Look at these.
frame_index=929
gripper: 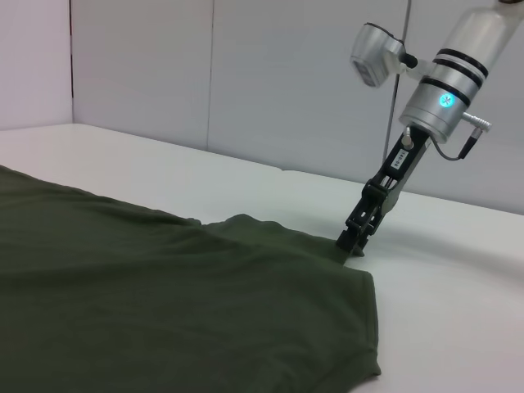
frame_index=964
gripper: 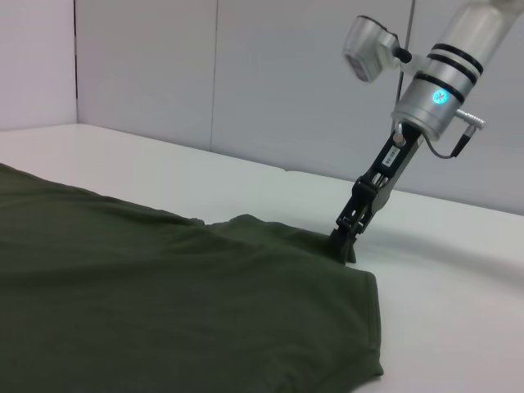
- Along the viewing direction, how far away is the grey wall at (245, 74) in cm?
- ~96.9 cm
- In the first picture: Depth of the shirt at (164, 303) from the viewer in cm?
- ~44.2 cm
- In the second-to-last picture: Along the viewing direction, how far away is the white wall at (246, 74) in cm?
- ~96.2 cm
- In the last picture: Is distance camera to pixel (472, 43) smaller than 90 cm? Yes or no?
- yes
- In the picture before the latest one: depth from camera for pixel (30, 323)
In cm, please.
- ~39.7 cm
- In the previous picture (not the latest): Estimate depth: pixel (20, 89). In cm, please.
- ~106.2 cm
